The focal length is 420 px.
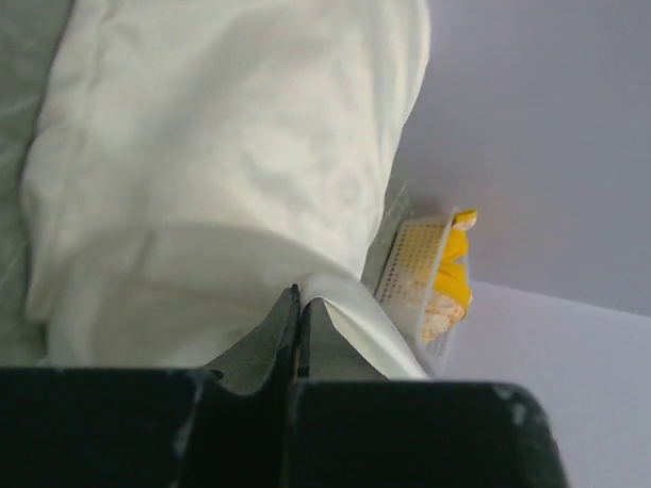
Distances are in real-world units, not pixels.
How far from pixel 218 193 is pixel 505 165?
0.546 m

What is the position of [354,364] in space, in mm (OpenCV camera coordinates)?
(6, 24, 82)

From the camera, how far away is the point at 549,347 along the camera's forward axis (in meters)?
0.912

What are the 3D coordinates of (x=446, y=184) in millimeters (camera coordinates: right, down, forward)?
(225, -109, 775)

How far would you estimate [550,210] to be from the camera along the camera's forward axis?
72.3 cm

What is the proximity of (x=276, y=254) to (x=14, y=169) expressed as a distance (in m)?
0.166

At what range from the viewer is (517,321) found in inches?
37.92

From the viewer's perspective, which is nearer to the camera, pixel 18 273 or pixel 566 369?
pixel 18 273

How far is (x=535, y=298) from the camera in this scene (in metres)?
0.977

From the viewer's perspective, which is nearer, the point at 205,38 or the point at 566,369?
the point at 205,38

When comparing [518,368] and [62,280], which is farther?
[518,368]

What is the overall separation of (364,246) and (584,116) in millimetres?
351

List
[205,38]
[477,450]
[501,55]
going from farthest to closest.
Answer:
[501,55] > [205,38] > [477,450]

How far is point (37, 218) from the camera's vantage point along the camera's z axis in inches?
9.74

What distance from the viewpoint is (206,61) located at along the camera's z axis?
28.0cm

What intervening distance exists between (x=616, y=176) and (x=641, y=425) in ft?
1.689

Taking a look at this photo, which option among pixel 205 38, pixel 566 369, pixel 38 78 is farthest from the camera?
pixel 566 369

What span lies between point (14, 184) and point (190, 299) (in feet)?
0.392

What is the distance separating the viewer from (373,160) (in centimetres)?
43.4

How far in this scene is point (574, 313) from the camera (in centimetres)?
93.0

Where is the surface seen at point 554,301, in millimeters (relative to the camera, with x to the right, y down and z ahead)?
(529, 132, 959)

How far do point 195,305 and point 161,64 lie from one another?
15.7cm

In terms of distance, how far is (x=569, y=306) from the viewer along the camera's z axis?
3.092 ft
